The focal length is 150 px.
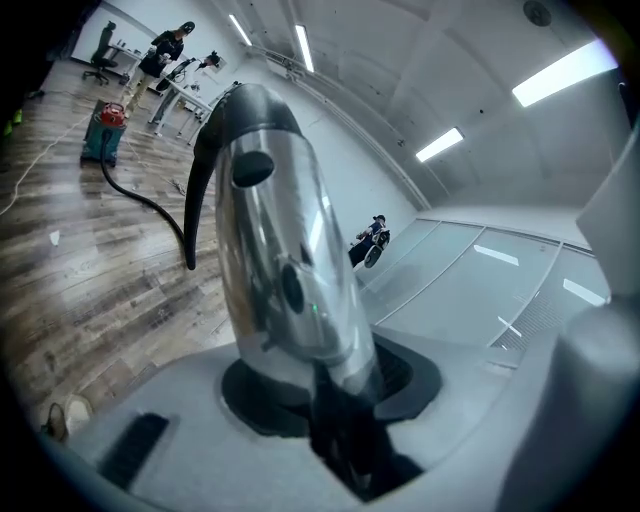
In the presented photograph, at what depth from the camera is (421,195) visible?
3.127 meters

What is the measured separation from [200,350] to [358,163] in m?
4.366

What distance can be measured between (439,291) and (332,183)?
334.6 cm

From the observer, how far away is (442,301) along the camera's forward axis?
4.549ft

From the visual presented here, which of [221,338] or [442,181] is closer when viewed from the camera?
[221,338]

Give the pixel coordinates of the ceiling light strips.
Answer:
[569, 74]

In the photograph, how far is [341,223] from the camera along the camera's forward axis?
3927 millimetres

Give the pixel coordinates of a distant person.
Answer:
(372, 240)

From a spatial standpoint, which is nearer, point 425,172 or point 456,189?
point 456,189

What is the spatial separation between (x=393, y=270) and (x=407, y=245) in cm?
72.1

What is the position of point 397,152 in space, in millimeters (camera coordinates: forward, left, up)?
(3113, -1778, 2514)

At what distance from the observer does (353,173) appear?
3.594 metres

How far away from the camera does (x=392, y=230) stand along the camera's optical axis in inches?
150.67

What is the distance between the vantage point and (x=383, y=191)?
3.643 metres

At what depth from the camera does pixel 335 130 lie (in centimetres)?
334.2

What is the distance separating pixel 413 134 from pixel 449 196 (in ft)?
5.593

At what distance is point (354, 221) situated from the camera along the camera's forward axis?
3.878m

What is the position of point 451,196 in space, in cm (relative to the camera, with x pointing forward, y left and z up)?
(275.9, -289.4, 133.3)

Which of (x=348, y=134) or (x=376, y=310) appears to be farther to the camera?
(x=348, y=134)
